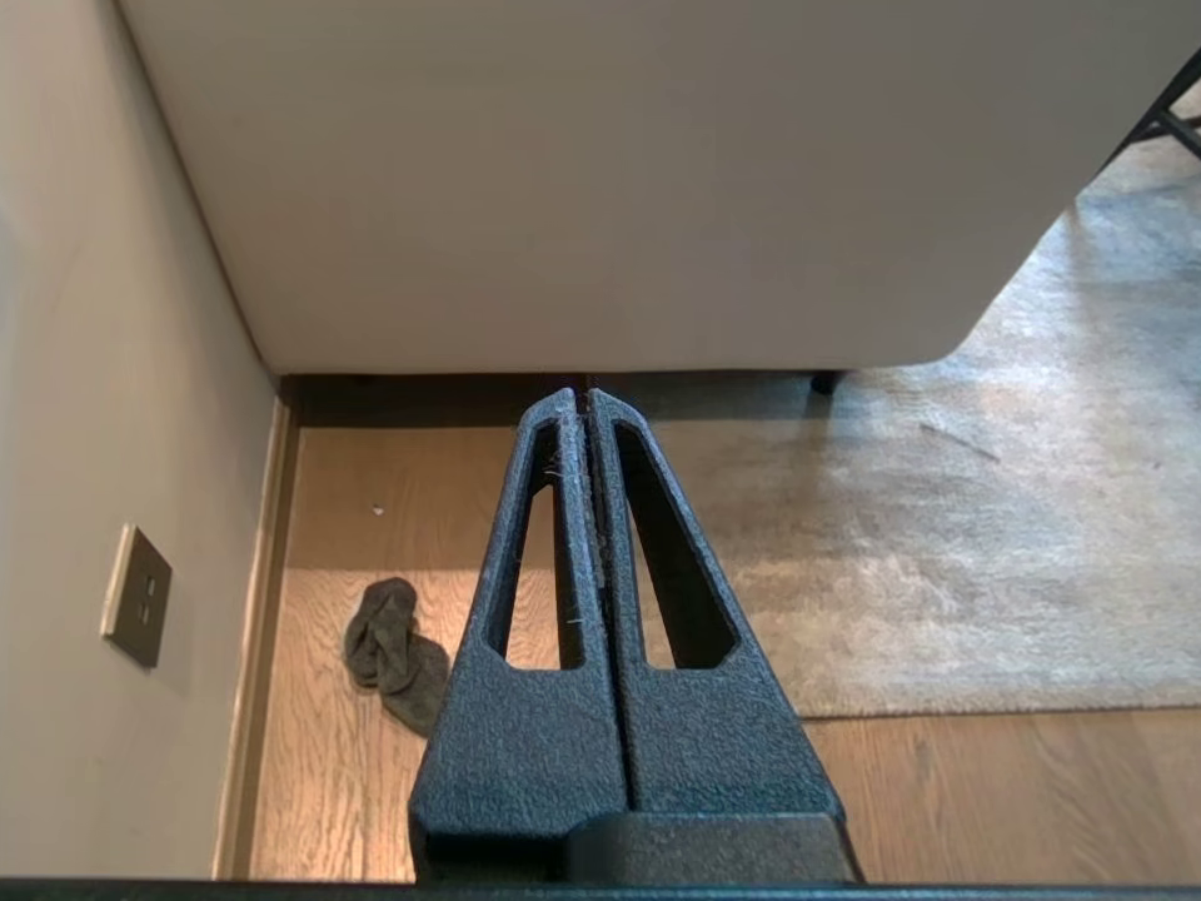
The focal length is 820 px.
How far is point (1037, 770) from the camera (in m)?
0.92
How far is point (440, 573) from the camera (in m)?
1.02
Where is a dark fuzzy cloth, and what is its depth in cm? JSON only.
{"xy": [395, 661], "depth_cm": 90.2}
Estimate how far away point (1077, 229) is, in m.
1.35
